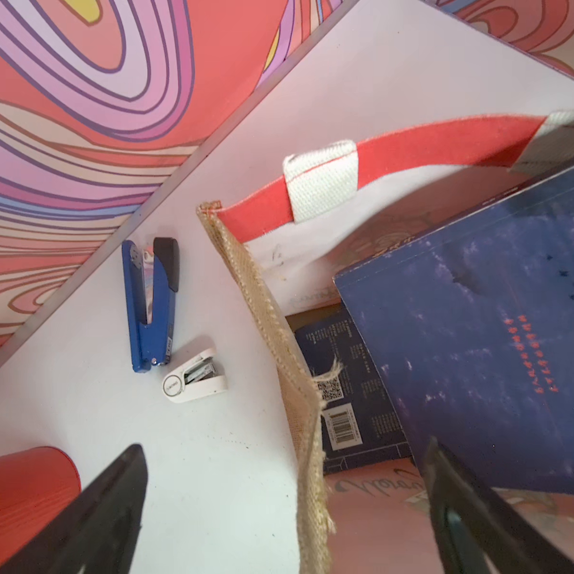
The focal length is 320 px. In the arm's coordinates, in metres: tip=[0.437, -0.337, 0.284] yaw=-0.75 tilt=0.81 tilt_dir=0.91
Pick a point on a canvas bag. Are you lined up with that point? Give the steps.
Canvas bag: at (356, 196)
Spot straight below the gripper: (307, 418)
Error right in the image ≈ 0.038 m
Error up in the image ≈ 0.120 m
Image right, in the arm's axes = (cos(yaw), sin(yaw)) = (cos(-0.75), sin(-0.75)) = (0.732, -0.682)
Image up, in the arm's axes = (-sin(yaw), cos(yaw)) = (0.682, 0.732)
Move = error right * image right + error up * image up = 0.038 * (0.732, -0.682) + 0.120 * (0.682, 0.732) = (0.110, 0.062) m
New position = tip + move = (0.437, -0.337) + (0.110, 0.062) = (0.547, -0.275) m
Distance to move = sqrt(0.110^2 + 0.062^2) = 0.126 m
Lined up (within 0.02 m)? 0.126 >= 0.02, so no
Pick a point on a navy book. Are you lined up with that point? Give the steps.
Navy book: at (547, 324)
Spot straight below the gripper: (307, 418)
Error right in the image ≈ 0.131 m
Error up in the image ≈ 0.050 m
Image right, in the arm's axes = (cos(yaw), sin(yaw)) = (cos(-0.75), sin(-0.75)) = (0.732, -0.682)
Image up, in the arm's axes = (-sin(yaw), cos(yaw)) = (0.682, 0.732)
Move = error right * image right + error up * image up = 0.131 * (0.732, -0.682) + 0.050 * (0.682, 0.732) = (0.130, -0.053) m
New position = tip + move = (0.437, -0.337) + (0.130, -0.053) = (0.567, -0.390) m
Distance to move = sqrt(0.130^2 + (-0.053)^2) = 0.140 m
Lined up (within 0.02 m)? 0.140 >= 0.02, so no
